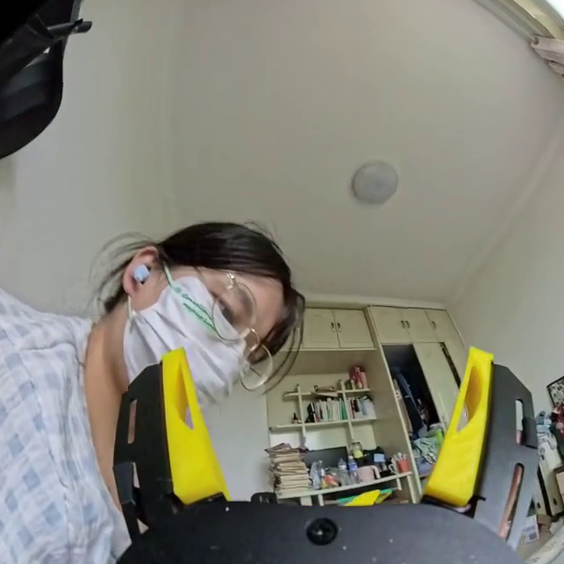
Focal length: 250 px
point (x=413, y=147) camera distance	175.9 cm
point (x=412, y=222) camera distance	225.8 cm
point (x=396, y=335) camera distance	273.5 cm
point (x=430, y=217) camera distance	220.4 cm
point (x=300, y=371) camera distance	295.3 cm
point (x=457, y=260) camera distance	256.9 cm
